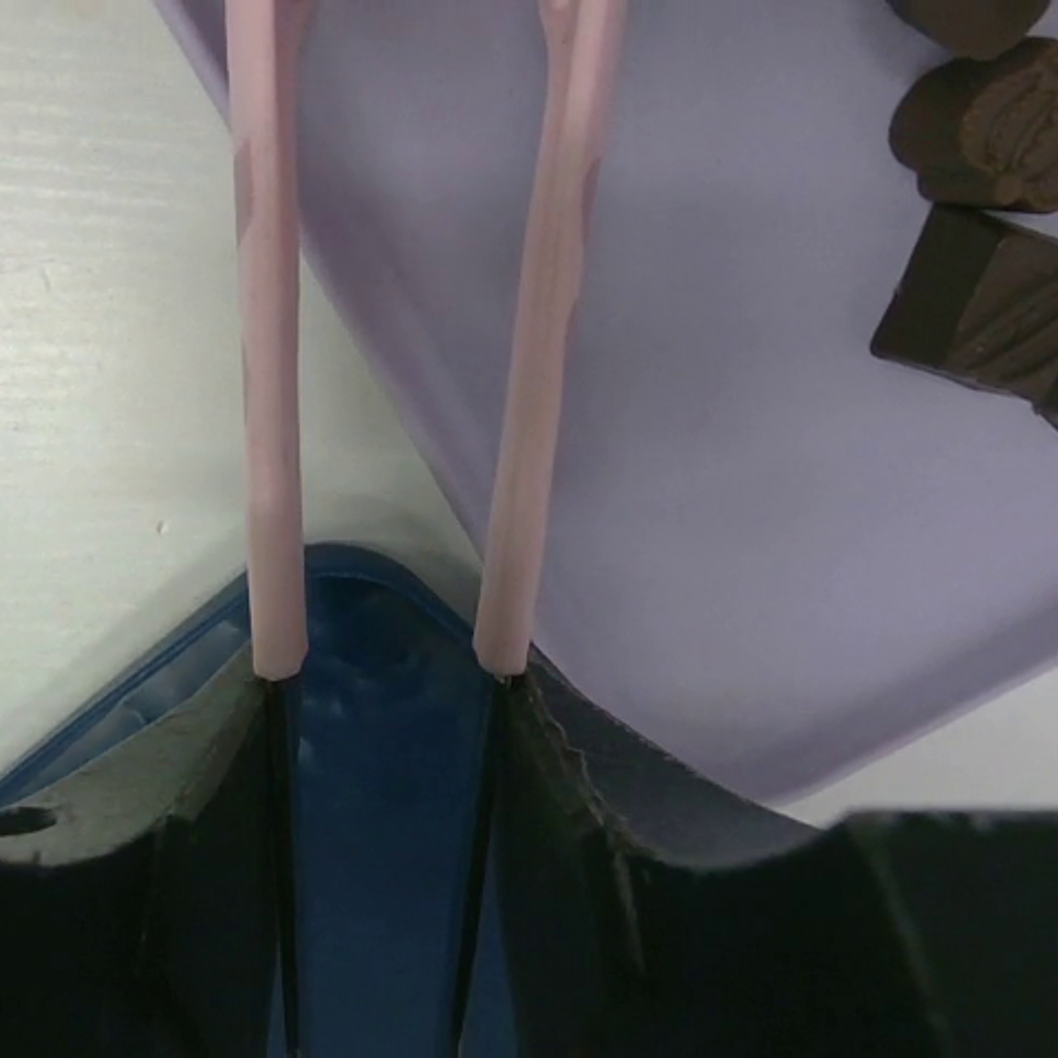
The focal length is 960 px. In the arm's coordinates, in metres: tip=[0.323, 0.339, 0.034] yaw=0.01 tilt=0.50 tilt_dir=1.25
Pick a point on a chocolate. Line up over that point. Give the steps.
Chocolate: pixel (997, 126)
Going straight down, the gripper lands at: (370, 586)
Gap right in the picture ≈ 0.089 m
Gap up in the picture ≈ 0.074 m
Picture right, in the arm's axes = (cos(yaw), sin(yaw)) = (cos(0.01), sin(0.01)) = (1.000, 0.010)
Picture up, in the arm's axes = (-sin(yaw), cos(yaw)) = (-0.010, 1.000)
Move = gap right × picture right + gap up × picture up = 0.089 × (1.000, 0.010) + 0.074 × (-0.010, 1.000) = (0.088, 0.075) m
Goal = tip + move = (0.323, 0.339) + (0.088, 0.075) = (0.411, 0.414) m
Length of the move = √(0.088² + 0.075²) = 0.116 m
Lined up already (within 0.02 m)? 0.116 ≥ 0.02, so no
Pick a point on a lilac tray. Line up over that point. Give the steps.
Lilac tray: pixel (847, 545)
Going straight down, the gripper lands at: (370, 586)
Gap right in the picture ≈ 0.090 m
Gap up in the picture ≈ 0.001 m
Picture right, in the arm's axes = (cos(yaw), sin(yaw)) = (cos(0.01), sin(0.01)) = (1.000, 0.010)
Picture up, in the arm's axes = (-sin(yaw), cos(yaw)) = (-0.010, 1.000)
Move = gap right × picture right + gap up × picture up = 0.090 × (1.000, 0.010) + 0.001 × (-0.010, 1.000) = (0.090, 0.002) m
Goal = tip + move = (0.323, 0.339) + (0.090, 0.002) = (0.413, 0.341) m
Length of the move = √(0.090² + 0.002²) = 0.090 m
Lined up already (within 0.02 m)? 0.090 ≥ 0.02, so no
